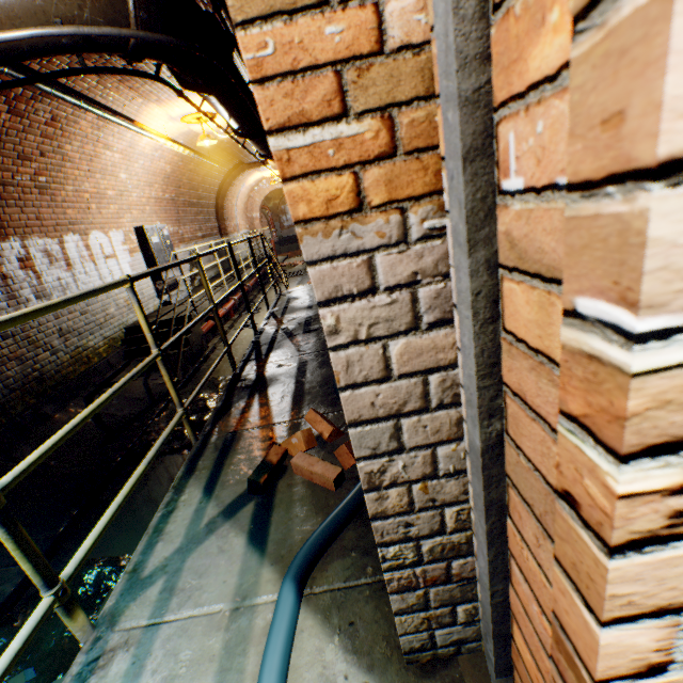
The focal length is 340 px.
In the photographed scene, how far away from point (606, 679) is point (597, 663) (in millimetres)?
40

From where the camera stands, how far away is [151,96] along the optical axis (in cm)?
580

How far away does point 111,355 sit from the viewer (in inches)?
249

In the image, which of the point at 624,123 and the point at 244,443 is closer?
the point at 624,123

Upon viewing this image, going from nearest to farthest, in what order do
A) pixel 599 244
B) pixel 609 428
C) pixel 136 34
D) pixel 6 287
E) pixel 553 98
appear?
pixel 599 244
pixel 609 428
pixel 553 98
pixel 136 34
pixel 6 287

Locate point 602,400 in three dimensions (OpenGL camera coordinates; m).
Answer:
(0.23, -0.05, -0.30)

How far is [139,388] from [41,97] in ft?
14.2

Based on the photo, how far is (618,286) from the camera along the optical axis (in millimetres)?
257

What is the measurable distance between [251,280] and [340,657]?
13.4 meters

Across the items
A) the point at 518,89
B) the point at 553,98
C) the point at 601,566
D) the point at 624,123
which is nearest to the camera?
the point at 624,123

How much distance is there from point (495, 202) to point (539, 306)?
0.53 feet

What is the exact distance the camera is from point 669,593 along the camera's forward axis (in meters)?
0.36

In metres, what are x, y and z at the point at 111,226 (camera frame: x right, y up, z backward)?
(-4.81, 2.40, -7.14)

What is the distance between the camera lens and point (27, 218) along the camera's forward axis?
511 cm

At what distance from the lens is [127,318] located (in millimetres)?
7180

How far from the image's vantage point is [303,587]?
4.42ft

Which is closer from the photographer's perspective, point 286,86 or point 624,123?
point 624,123

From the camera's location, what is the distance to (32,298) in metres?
5.04

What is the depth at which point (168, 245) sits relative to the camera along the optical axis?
891cm

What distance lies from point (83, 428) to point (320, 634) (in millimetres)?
4990

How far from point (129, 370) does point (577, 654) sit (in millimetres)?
7197

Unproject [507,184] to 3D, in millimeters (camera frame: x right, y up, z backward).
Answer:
(211, 200, -433)

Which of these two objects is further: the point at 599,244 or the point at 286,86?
the point at 286,86
